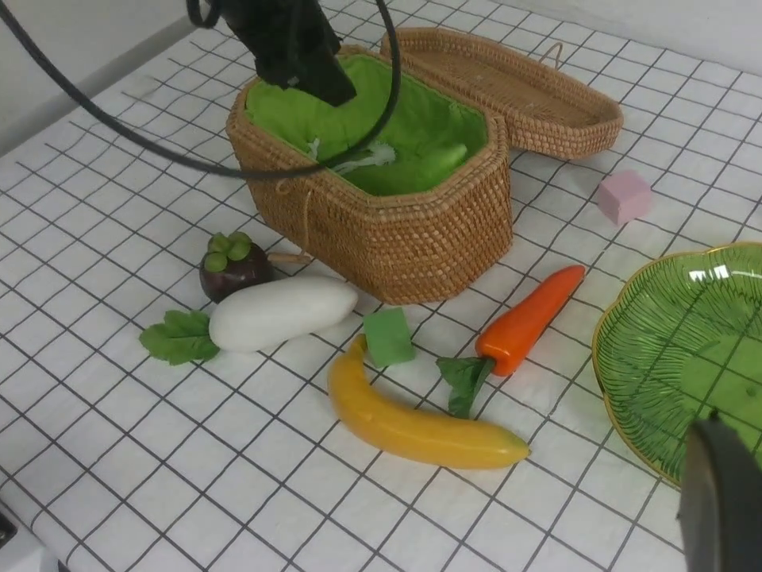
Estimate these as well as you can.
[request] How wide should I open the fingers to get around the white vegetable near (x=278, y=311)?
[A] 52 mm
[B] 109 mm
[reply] A
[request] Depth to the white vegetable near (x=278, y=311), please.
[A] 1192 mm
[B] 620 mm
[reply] B
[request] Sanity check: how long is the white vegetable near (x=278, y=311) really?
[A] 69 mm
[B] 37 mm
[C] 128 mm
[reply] C
